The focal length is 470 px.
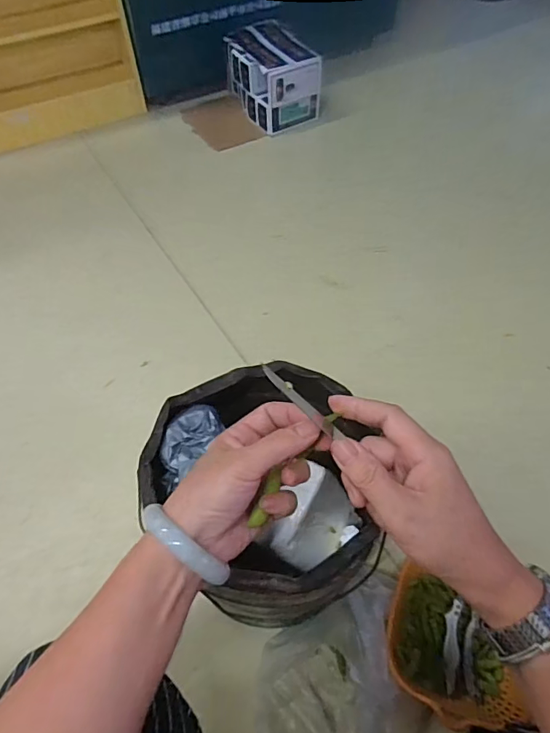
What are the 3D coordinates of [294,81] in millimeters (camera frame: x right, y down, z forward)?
(60, -861, 1420)

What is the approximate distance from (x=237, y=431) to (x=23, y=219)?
3.975 ft

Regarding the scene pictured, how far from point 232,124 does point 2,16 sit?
2.249 ft

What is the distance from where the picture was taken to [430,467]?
300 mm

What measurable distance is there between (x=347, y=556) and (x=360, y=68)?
1.79 meters

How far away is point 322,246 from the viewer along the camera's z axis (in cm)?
117.8

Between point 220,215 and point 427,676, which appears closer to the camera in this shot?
point 427,676

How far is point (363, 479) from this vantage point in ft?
1.00

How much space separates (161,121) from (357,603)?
1522 mm

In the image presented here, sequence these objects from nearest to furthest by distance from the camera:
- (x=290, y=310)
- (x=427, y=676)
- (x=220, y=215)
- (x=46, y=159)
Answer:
(x=427, y=676) < (x=290, y=310) < (x=220, y=215) < (x=46, y=159)

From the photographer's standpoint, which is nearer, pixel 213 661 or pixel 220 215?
pixel 213 661

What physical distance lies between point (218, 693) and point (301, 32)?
1.86 metres

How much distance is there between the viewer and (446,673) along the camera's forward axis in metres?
0.65

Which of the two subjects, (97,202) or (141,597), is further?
(97,202)

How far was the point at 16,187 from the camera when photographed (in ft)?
4.47

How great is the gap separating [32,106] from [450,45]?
155.0cm

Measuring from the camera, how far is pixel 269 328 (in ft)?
3.44

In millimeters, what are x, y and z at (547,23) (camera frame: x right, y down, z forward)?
(1092, -1376, 1886)

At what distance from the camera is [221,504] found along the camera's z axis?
307 mm

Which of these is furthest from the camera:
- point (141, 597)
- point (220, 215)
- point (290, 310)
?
point (220, 215)

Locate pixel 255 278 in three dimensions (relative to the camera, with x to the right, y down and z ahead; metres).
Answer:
(-0.048, -0.210, 1.120)

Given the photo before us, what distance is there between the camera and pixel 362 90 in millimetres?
1694

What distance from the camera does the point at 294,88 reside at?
142.9 centimetres
